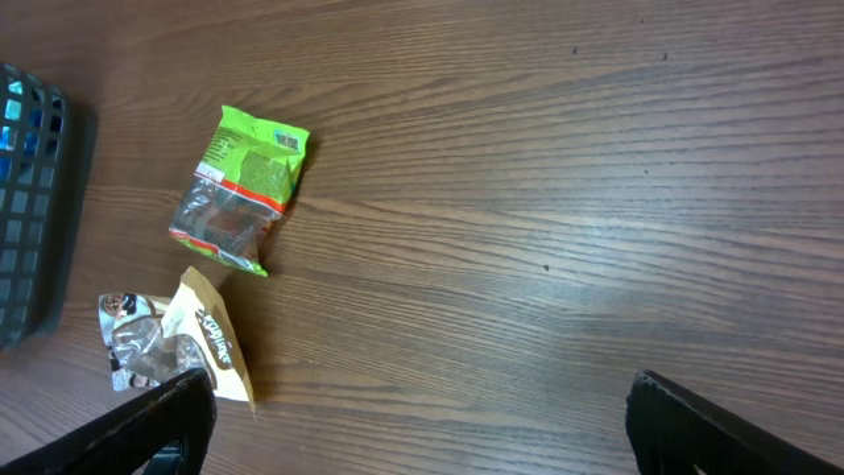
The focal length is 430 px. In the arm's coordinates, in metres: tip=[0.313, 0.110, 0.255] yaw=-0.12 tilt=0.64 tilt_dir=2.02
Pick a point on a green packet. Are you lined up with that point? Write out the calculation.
Green packet: at (232, 203)
Going straight down, the gripper lands at: (544, 311)
Gap right in the picture ≈ -0.308 m
Gap up in the picture ≈ 0.100 m
Picture right, in the arm's axes = (cos(yaw), sin(yaw)) = (cos(-0.12), sin(-0.12)) = (0.993, -0.120)
Picture up, in the arm's axes = (-sin(yaw), cos(yaw)) = (0.120, 0.993)
Move = gap right × picture right + gap up × picture up = -0.308 × (0.993, -0.120) + 0.100 × (0.120, 0.993) = (-0.294, 0.136) m
New position = tip + move = (0.313, 0.110) + (-0.294, 0.136) = (0.019, 0.246) m
Distance to move = √((-0.294)² + 0.136²) = 0.324 m
Lined up (within 0.02 m)? 0.324 ≥ 0.02, so no
